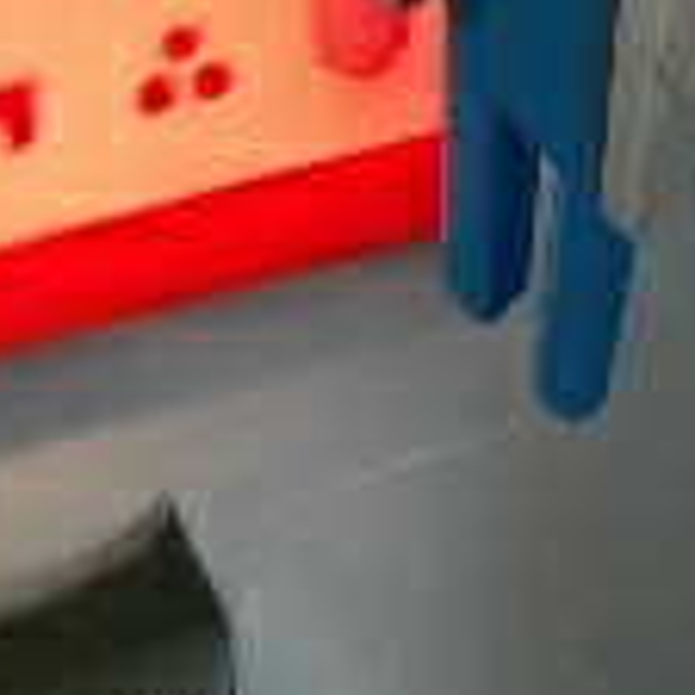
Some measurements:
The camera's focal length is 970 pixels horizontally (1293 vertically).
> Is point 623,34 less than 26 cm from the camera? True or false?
True
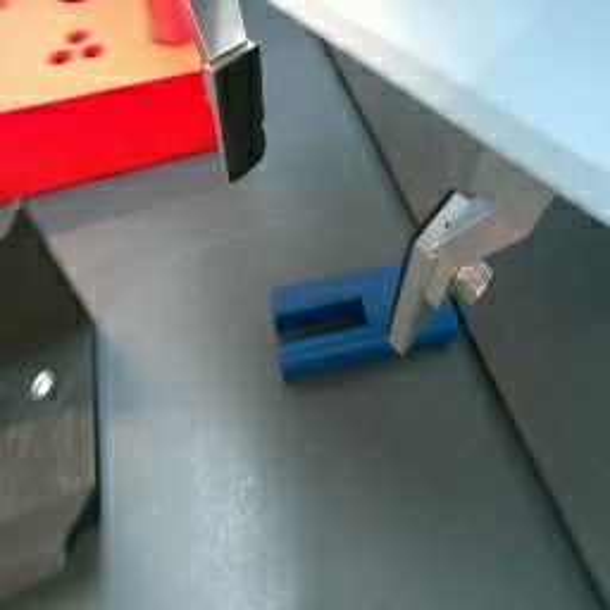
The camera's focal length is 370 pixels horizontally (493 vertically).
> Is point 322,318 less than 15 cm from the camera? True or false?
False
